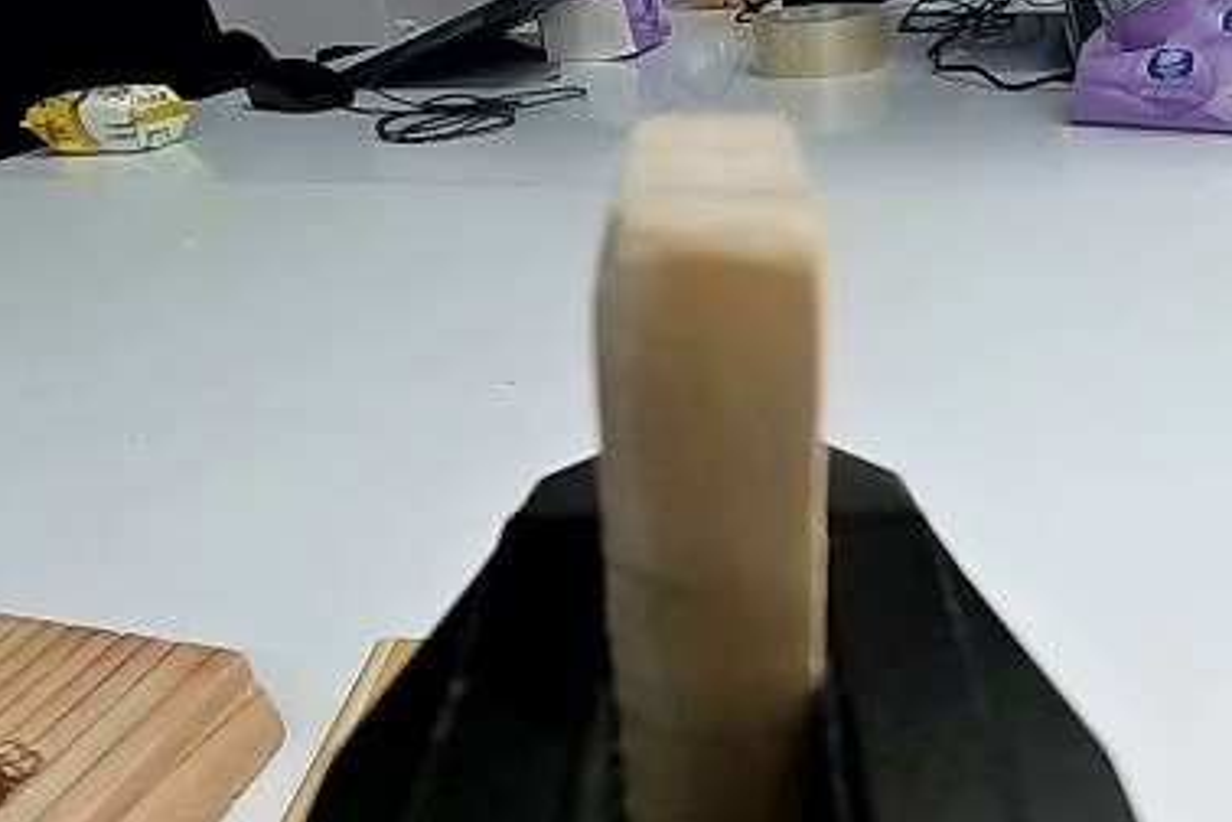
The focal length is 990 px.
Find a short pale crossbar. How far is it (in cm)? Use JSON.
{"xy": [712, 552], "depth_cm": 6.0}
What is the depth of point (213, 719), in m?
0.178
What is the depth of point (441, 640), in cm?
6.8
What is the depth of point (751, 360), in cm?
5.7
